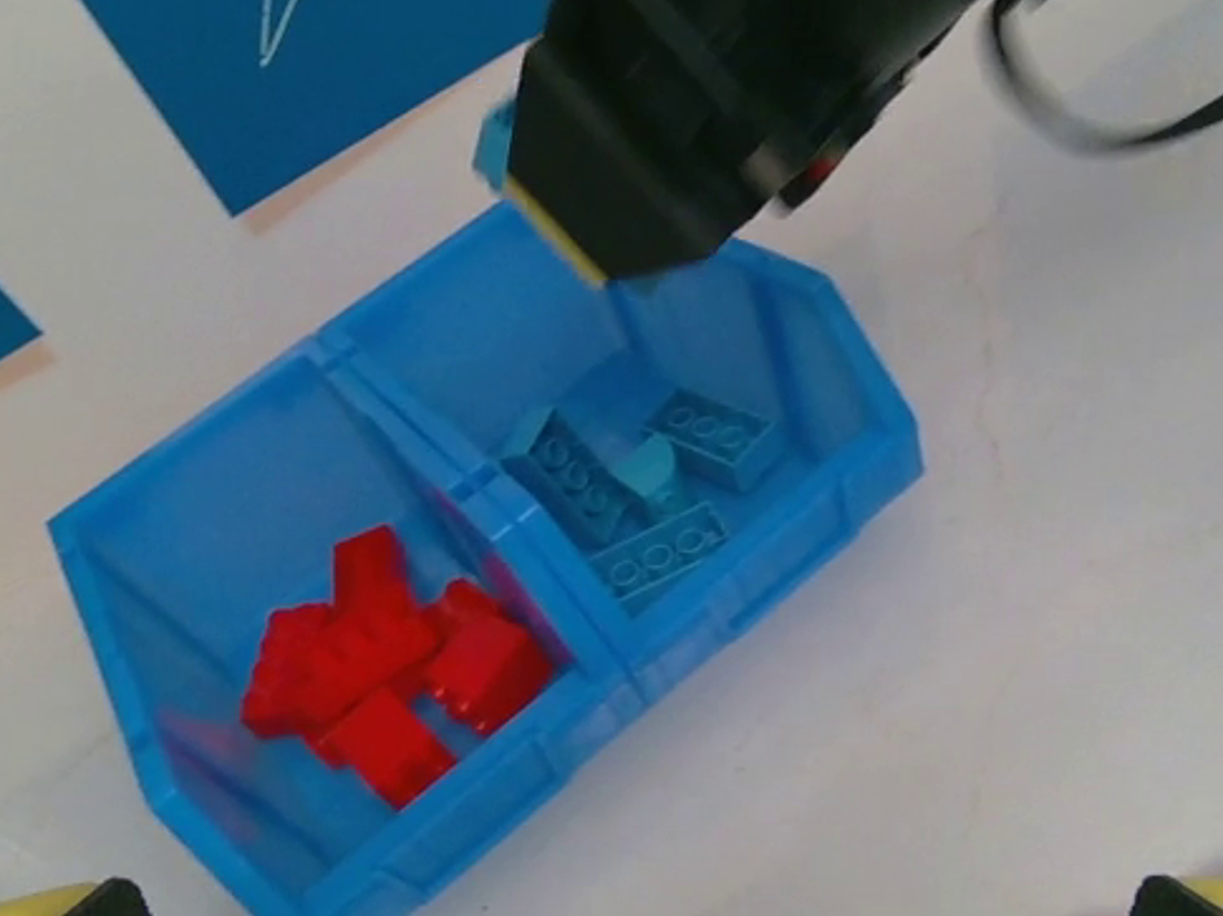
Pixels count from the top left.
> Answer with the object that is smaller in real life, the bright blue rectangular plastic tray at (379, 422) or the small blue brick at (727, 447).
small blue brick
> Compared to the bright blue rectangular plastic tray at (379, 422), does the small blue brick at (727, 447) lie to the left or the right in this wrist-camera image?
right
